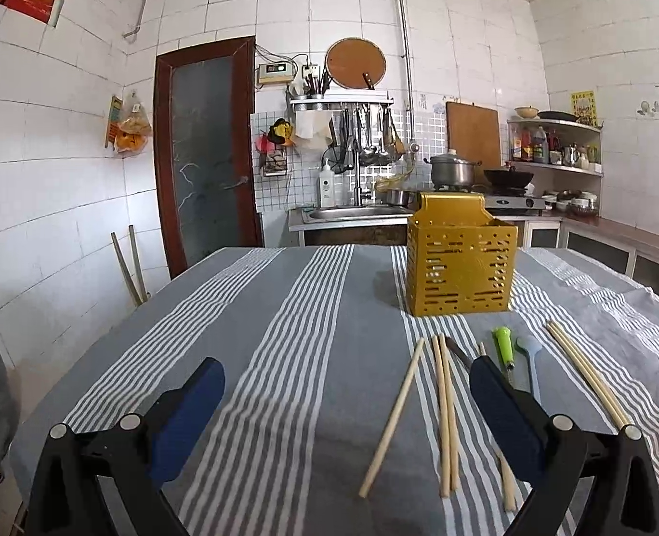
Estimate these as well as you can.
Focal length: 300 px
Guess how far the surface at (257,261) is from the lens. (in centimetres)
about 67.2 centimetres

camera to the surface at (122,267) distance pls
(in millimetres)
about 1462 millimetres

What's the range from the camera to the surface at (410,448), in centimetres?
about 19.1 centimetres

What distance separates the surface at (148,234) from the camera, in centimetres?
about 165.3 centimetres

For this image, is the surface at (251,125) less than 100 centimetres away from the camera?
no

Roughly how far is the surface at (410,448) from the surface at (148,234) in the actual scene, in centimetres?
about 194.3 centimetres

